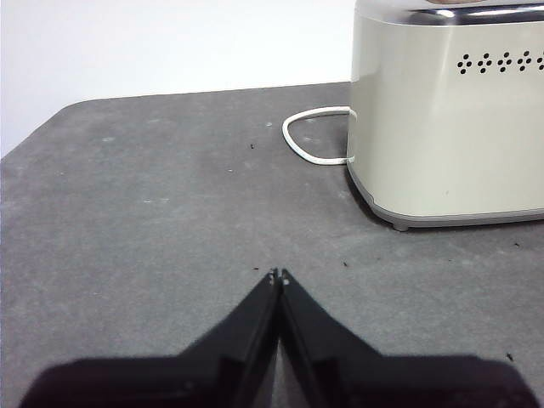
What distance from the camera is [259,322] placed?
0.093 meters

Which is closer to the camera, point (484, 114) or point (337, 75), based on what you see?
point (484, 114)

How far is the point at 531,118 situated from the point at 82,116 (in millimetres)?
660

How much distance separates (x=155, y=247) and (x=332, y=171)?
0.217 m

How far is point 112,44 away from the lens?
70.2 centimetres

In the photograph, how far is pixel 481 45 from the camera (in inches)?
9.79

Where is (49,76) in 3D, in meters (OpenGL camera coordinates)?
(-0.424, 0.239, -0.720)

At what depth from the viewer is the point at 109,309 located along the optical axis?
289mm

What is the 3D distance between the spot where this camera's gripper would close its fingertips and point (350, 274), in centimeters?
18.4

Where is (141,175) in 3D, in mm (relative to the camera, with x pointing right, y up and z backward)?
(-167, 35, -472)

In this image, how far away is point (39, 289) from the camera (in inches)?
12.30

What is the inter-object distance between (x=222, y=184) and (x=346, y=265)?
0.188 m

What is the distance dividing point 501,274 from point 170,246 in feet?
0.898

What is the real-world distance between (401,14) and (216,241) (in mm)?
232

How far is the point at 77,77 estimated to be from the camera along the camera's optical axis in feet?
2.384

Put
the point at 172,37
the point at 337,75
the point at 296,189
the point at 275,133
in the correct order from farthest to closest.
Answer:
the point at 337,75 → the point at 172,37 → the point at 275,133 → the point at 296,189

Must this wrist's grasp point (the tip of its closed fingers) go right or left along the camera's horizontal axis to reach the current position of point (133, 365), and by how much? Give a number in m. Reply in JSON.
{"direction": "left", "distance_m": 0.021}

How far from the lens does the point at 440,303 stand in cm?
27.5

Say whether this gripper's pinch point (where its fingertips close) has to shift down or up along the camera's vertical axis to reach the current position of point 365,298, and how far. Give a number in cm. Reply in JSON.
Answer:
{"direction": "down", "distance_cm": 4.2}

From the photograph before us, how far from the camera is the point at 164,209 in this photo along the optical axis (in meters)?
0.403

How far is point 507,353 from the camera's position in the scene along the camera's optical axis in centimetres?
24.0

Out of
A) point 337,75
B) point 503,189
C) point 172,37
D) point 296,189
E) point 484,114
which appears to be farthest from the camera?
point 337,75

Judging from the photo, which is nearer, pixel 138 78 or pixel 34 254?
pixel 34 254

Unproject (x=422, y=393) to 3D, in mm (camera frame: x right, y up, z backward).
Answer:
(19, -26, -52)

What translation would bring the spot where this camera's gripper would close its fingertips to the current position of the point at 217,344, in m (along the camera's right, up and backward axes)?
(-0.013, -0.003, 0.050)

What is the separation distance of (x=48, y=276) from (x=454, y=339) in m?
0.316

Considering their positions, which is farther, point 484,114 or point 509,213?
point 509,213
